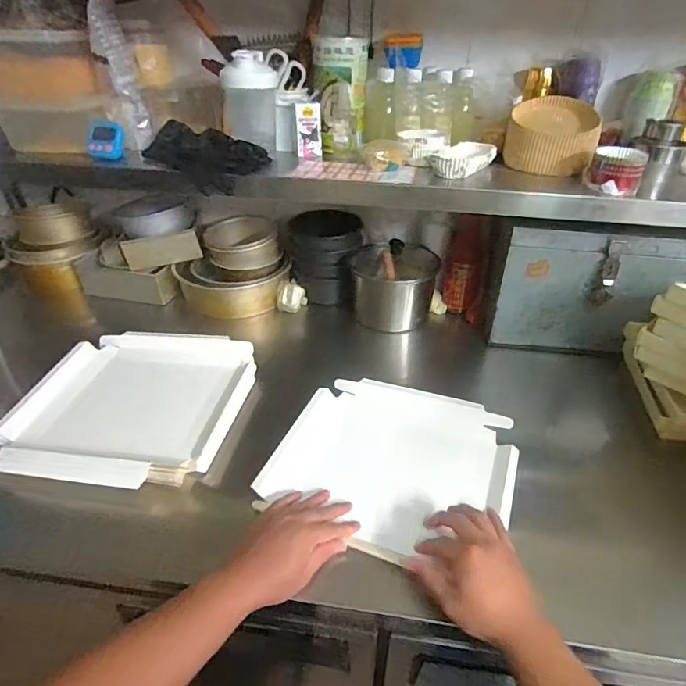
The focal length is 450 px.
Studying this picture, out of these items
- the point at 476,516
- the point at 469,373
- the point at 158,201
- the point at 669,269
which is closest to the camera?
the point at 476,516

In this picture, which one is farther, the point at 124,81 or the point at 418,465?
the point at 124,81

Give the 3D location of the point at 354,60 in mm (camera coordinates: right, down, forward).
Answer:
(24, -487, 806)

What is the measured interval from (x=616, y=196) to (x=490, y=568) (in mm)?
577

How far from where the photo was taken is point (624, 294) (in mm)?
769

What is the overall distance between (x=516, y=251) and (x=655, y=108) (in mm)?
346

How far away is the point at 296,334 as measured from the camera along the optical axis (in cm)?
103.2

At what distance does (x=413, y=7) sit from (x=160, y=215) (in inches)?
25.37

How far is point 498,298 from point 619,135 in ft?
1.243

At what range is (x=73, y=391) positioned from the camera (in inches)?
30.11

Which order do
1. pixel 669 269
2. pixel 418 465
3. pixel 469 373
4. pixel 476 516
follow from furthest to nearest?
pixel 469 373, pixel 669 269, pixel 418 465, pixel 476 516

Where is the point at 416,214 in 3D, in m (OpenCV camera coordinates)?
(0.168, -0.283, 1.017)

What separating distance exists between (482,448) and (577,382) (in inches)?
14.77

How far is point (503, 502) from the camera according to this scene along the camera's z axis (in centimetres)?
58.8

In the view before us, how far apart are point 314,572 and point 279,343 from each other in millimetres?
579

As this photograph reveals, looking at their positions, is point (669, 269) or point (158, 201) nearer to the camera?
point (669, 269)

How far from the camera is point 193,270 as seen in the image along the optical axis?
40.98 inches

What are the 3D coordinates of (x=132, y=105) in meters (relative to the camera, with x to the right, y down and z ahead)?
(-0.370, -0.418, 0.846)

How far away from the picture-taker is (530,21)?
87.3 centimetres

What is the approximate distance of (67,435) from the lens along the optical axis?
0.731 m

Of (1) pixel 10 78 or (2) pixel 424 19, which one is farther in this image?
(2) pixel 424 19

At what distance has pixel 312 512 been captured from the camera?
556mm

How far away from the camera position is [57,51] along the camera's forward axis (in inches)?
31.29
